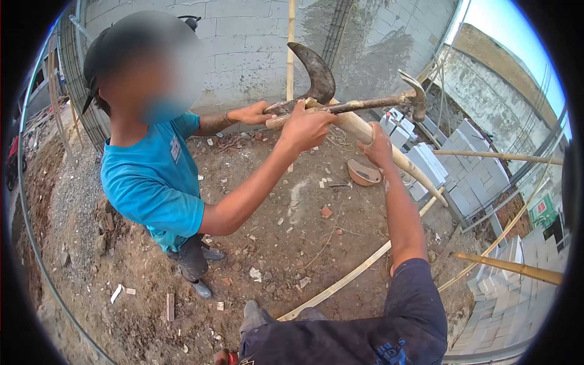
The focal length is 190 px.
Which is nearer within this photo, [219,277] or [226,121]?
[226,121]

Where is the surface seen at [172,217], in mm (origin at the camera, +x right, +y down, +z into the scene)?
(-238, 64, 316)

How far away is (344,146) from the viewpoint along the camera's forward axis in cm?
230.8

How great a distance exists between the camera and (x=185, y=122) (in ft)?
1.704

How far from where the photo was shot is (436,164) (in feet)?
6.329

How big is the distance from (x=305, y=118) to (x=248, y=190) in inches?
6.70

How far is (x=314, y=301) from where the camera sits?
1.194 m

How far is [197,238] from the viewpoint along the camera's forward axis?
0.711m

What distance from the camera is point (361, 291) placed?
4.338 ft

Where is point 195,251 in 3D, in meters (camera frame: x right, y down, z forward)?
(-0.424, 0.287, 0.714)

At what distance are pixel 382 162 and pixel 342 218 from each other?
128.6 centimetres

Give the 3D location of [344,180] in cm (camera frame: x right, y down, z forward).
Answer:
(56.0, -6.0, 190.3)

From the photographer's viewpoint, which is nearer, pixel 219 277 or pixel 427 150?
pixel 219 277

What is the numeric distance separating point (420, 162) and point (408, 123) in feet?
1.949

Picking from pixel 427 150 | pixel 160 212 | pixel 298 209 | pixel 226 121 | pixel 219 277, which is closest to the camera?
pixel 160 212

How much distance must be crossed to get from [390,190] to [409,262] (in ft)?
0.681

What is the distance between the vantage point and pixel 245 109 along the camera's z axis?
0.487 metres

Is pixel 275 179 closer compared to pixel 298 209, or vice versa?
pixel 275 179

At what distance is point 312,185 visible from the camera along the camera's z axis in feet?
6.021

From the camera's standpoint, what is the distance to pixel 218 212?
0.352 m

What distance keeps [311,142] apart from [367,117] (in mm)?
2915

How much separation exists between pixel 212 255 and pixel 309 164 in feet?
4.306

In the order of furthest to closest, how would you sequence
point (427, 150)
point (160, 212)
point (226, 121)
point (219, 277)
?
point (427, 150) → point (219, 277) → point (226, 121) → point (160, 212)
